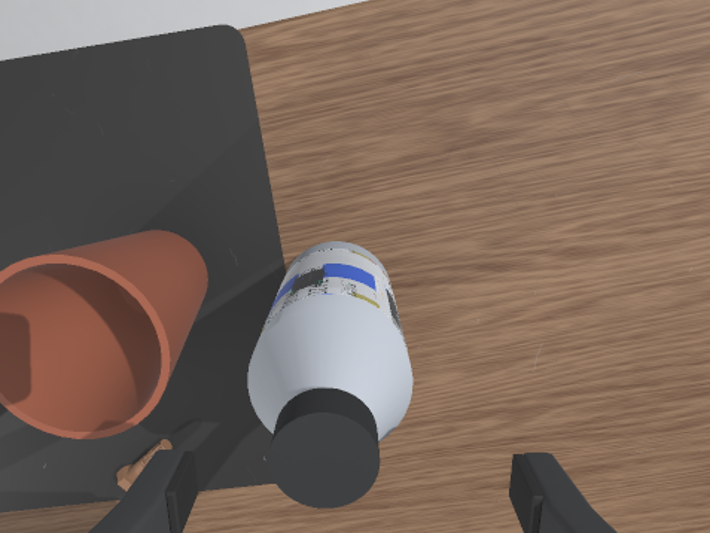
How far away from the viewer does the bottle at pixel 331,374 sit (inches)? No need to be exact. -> Relative to the camera, the bottle at pixel 331,374 sits at a depth of 6 in.
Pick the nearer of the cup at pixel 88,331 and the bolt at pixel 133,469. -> Of the two, the cup at pixel 88,331 and the bolt at pixel 133,469, the one nearest the camera is the cup.
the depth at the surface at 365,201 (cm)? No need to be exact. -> Looking through the camera, the surface at 365,201 is about 26 cm away.
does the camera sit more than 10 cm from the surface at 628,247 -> Yes
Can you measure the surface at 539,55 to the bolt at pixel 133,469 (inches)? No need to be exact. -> distance from the surface at 539,55 to the bolt at pixel 133,469 is roughly 12 in
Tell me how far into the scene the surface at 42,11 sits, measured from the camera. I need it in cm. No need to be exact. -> The depth of the surface at 42,11 is 95 cm.
